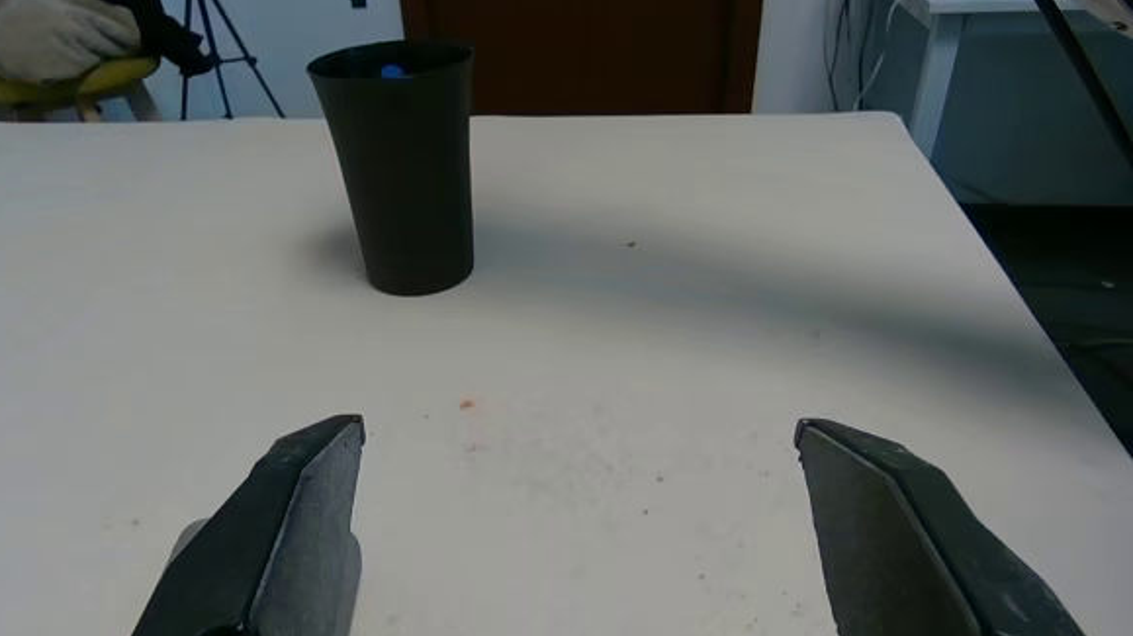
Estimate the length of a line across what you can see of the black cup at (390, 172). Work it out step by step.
Real size: about 12.9 cm
Endpoints: (390, 42), (390, 292)
Apparent size = 292 - 42 = 250 px
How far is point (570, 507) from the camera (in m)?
0.27
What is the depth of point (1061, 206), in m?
1.88
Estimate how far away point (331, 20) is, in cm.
211.8
